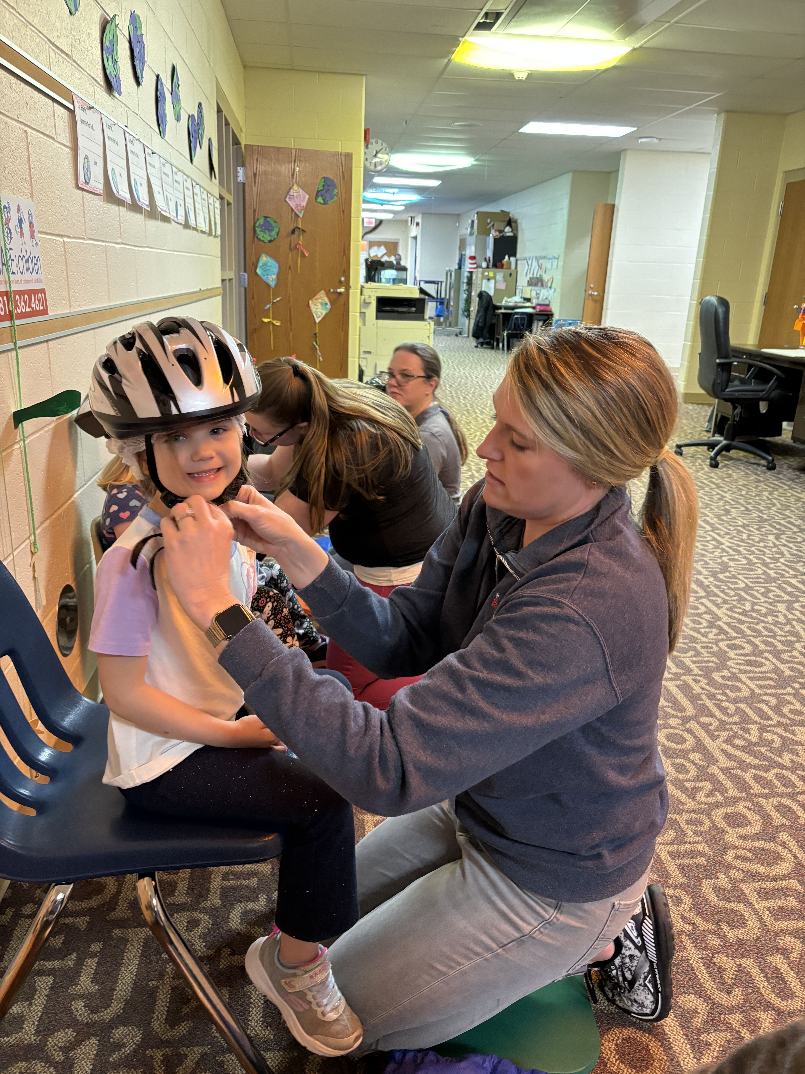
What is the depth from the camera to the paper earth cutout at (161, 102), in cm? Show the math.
Edges: (160, 75), (162, 138)
Physical size across the view ~ 22.4 cm
Size in the image = sqrt((162 - 160)**2 + (138 - 75)**2) = 63 px
Focal length ~ 750 px
Depth = focal length * physical size / size in the image = 750 * 22.4 / 63 = 266.7 cm
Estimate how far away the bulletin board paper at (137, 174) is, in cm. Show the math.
Edges: (133, 135), (142, 206)
Physical size across the view ~ 22.3 cm
Size in the image = sqrt((142 - 133)**2 + (206 - 135)**2) = 72 px
Depth = focal length * physical size / size in the image = 750 * 22.3 / 72 = 232.3 cm
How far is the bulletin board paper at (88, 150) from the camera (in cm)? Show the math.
Edges: (85, 101), (90, 192)
Physical size across the view ~ 22.1 cm
Size in the image = sqrt((90 - 85)**2 + (192 - 101)**2) = 91 px
Depth = focal length * physical size / size in the image = 750 * 22.1 / 91 = 182.1 cm
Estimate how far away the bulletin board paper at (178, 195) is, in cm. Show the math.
Edges: (178, 169), (179, 223)
Physical size across the view ~ 22.1 cm
Size in the image = sqrt((179 - 178)**2 + (223 - 169)**2) = 54 px
Depth = focal length * physical size / size in the image = 750 * 22.1 / 54 = 306.9 cm
